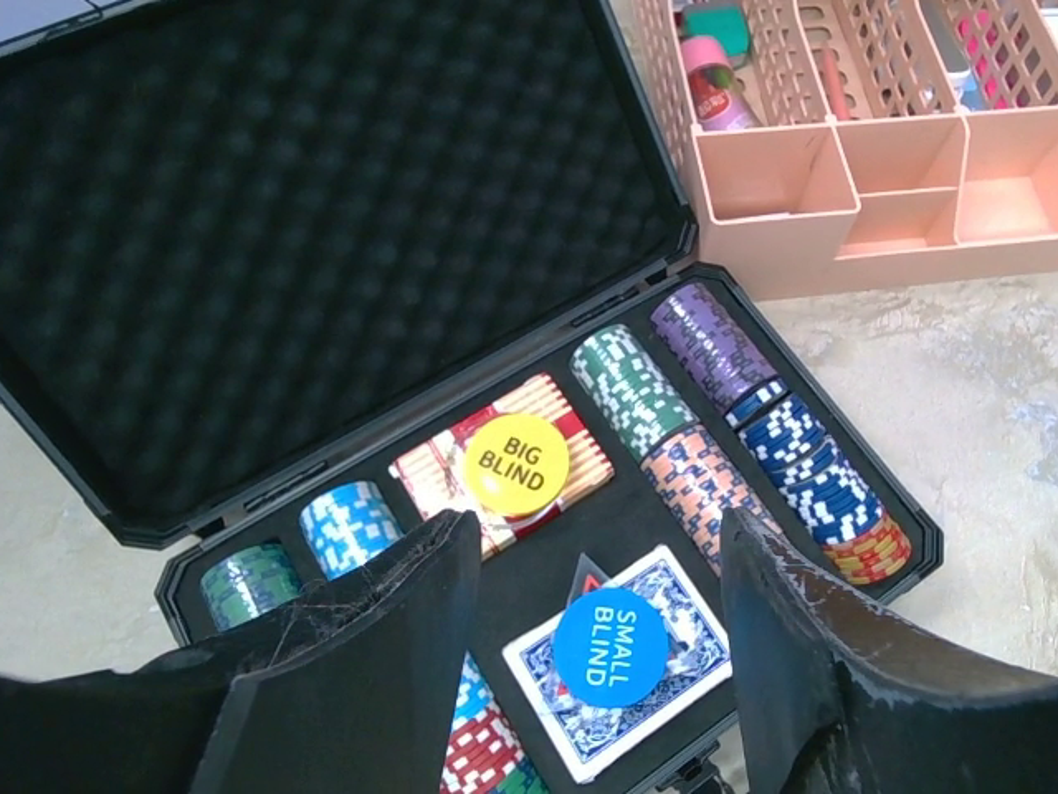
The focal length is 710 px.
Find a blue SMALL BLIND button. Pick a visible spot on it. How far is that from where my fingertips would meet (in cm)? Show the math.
Where the fingertips would meet: at (598, 524), depth ≈ 14.8 cm
Blue SMALL BLIND button: at (614, 647), depth ≈ 30.5 cm
Ahead = object depth − fingertip depth = 30.5 − 14.8 = 15.7 cm
Right of the fingertips ≈ -0.2 cm
Down from the fingertips ≈ 7.9 cm
Distance = √(ahead² + right² + down²) = √(15.7² + (-0.2)² + 7.9²) = 17.6 cm
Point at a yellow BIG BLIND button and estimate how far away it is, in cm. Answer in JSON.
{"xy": [513, 465], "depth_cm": 33.4}
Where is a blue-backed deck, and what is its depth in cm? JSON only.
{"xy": [675, 621], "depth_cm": 32.6}
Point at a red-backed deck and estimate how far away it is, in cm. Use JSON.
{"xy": [577, 455], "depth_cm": 35.2}
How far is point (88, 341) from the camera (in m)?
0.321
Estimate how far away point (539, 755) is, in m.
0.307
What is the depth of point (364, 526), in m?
0.331
